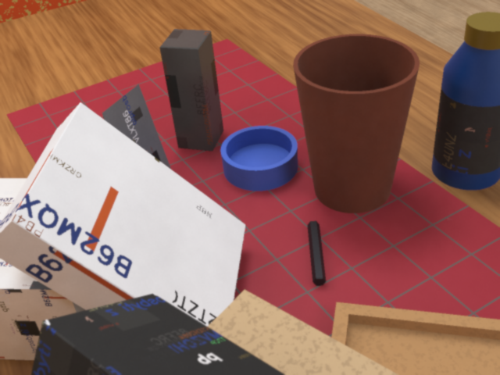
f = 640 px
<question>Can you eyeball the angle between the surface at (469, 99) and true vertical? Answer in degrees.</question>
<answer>around 0°</answer>
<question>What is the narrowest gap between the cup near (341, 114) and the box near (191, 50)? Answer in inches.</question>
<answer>around 3 inches</answer>
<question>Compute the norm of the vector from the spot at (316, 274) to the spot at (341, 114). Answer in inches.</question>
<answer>around 4 inches</answer>
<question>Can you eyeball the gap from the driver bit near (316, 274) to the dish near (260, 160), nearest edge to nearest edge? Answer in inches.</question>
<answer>around 2 inches</answer>
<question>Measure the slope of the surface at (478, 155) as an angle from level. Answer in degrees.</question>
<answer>around 90°</answer>
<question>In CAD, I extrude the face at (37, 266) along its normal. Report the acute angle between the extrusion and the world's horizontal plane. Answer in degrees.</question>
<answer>around 0°</answer>
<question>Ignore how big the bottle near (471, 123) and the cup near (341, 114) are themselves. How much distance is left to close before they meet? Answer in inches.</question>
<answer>around 1 inch</answer>
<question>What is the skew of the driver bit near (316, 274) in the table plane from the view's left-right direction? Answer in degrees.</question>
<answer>around 90°</answer>
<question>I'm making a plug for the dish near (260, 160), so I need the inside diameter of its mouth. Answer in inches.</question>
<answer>around 2 inches</answer>
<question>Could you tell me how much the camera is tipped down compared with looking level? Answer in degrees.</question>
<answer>around 39°</answer>
